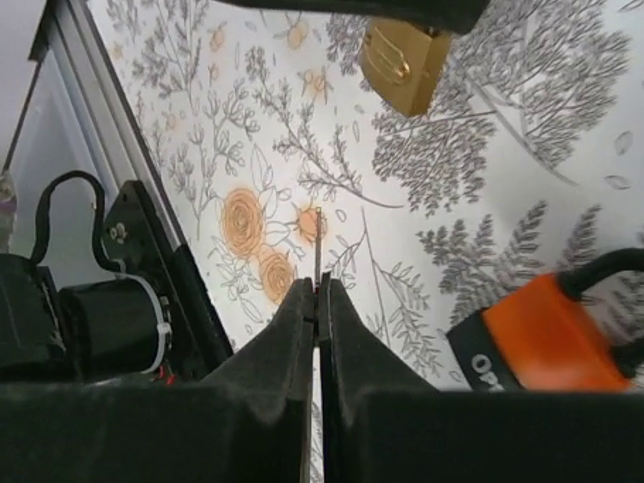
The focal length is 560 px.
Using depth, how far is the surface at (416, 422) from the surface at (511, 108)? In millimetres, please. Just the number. 182
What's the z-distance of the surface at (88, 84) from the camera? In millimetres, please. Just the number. 452
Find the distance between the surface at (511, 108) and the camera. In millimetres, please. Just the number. 195
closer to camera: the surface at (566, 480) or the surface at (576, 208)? surface at (566, 480)
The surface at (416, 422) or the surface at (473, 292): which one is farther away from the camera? surface at (473, 292)
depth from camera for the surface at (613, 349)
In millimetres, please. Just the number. 168
